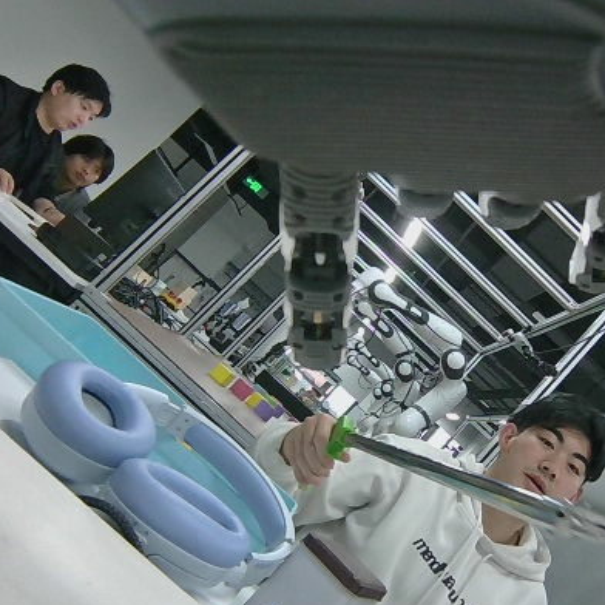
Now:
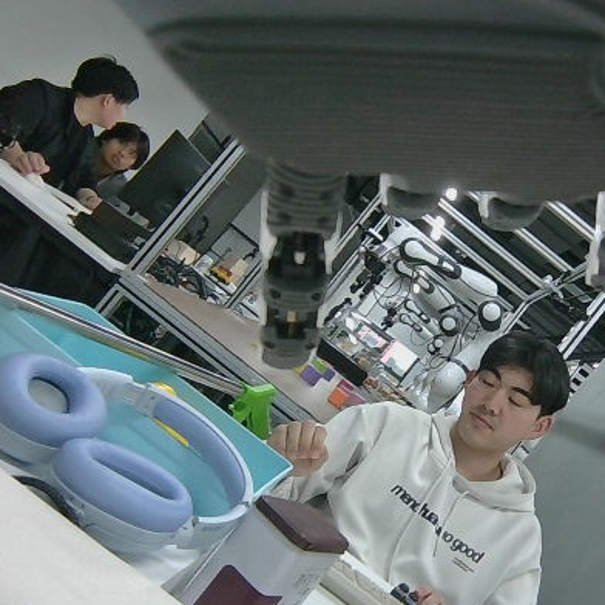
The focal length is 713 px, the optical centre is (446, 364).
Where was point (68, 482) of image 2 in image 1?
[131, 505]
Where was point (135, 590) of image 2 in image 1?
out of view
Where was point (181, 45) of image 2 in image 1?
on the gripper
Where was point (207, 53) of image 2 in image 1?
on the gripper
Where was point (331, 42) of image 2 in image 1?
on the gripper
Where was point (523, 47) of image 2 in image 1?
on the gripper
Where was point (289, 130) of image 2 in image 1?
on the gripper
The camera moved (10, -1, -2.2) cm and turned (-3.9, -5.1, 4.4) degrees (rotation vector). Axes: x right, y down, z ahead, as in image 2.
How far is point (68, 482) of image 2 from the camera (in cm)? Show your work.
In image 1: (131, 505)
Lens distortion: small
Corrected for the turn = (131, 505) rotated by (3.9, 5.1, -4.4) degrees = (217, 472)
Disparity in x = 217 - 68 = 149 px
Pixels from centre = 217 - 446 = -229 px
Depth = (focal length * move right - pixels from centre * move ahead) / disparity = (713 * 10 - (-229) * (-2.2)) / 149 = (7130 - 503.8) / 149 = 6626.2 / 149 = 44.5 cm
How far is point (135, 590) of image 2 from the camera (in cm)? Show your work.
In image 1: out of view, so can't triangulate
Depth ≈ 40.8 cm
